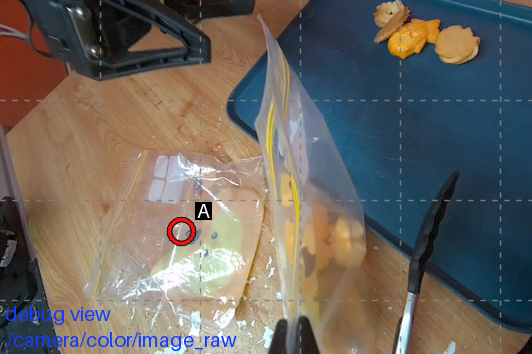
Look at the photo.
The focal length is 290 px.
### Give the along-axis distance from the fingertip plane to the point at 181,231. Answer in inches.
8.2 inches

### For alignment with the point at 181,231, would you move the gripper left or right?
left

